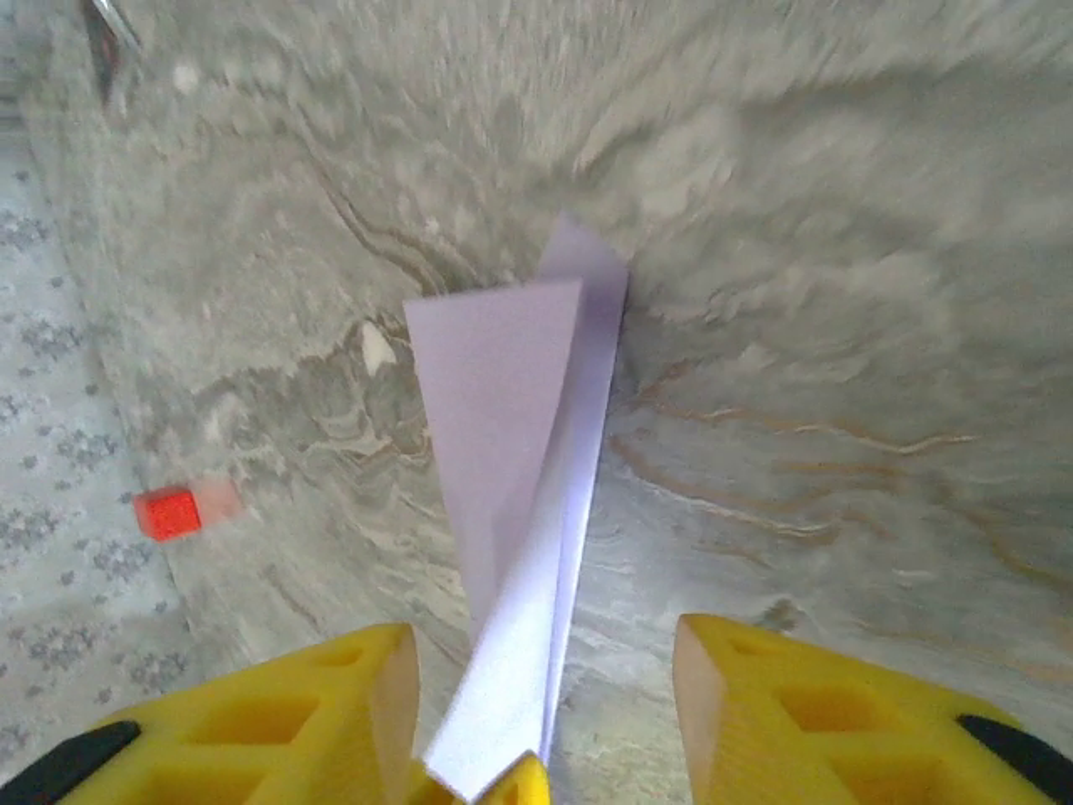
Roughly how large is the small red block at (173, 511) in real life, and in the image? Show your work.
Real span ≈ 4.0 cm
Opposite edges: (140, 521), (196, 505)
Span in the image = sqrt((196 - 140)^2 + (521 - 505)^2) = 58 px
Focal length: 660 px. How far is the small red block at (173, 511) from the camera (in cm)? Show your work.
Depth = focal length * real span / span in the image = 660 * 4.0 / 58 = 45.5 cm
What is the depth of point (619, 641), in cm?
16.6
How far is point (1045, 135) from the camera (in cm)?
8.2
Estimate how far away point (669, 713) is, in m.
0.159
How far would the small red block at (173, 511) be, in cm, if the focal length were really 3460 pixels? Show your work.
Depth = focal length * real span / span in the image = 3460 * 4.0 / 58 = 238.6 cm
